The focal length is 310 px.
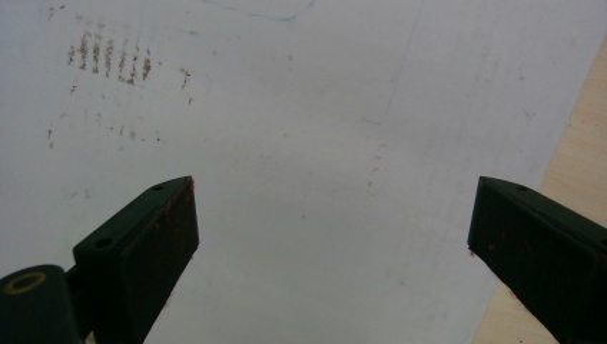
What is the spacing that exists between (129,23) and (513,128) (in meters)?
0.32

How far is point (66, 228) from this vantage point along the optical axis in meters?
0.29

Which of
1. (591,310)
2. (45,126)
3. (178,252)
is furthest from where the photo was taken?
(45,126)

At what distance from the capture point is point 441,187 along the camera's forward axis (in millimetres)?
252

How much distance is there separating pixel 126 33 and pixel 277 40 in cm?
12.8

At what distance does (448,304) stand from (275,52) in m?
0.26

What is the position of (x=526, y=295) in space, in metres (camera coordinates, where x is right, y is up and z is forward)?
(0.054, -0.030, 0.075)

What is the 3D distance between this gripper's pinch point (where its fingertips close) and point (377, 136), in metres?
0.15

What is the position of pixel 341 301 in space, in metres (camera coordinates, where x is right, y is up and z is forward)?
(0.033, -0.113, 0.271)

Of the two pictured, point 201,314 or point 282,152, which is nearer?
point 282,152

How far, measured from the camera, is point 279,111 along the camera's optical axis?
0.841 ft

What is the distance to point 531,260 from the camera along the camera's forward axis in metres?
0.07

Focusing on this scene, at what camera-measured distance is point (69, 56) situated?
266 mm

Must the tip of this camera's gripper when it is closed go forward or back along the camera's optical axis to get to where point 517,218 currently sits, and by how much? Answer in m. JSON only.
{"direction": "back", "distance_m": 0.037}

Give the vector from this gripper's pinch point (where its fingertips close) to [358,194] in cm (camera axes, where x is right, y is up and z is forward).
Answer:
(3.7, -1.2, 14.6)

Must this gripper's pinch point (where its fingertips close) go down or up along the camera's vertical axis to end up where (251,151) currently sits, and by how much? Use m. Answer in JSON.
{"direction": "up", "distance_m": 0.024}

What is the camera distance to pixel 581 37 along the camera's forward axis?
22.8 centimetres

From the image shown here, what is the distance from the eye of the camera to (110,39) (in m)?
0.26

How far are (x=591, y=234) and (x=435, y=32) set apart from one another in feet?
0.71

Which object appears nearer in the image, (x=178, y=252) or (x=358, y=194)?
(x=178, y=252)

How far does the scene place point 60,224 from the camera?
286mm

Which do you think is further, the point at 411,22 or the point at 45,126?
the point at 45,126

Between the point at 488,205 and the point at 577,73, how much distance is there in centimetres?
22.9

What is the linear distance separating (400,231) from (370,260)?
0.04 meters

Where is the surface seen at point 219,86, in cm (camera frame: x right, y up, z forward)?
(-6.9, 7.1, 25.8)

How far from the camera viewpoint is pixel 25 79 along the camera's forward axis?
0.27 meters

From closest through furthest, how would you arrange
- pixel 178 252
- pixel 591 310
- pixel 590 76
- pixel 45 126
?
1. pixel 591 310
2. pixel 178 252
3. pixel 590 76
4. pixel 45 126
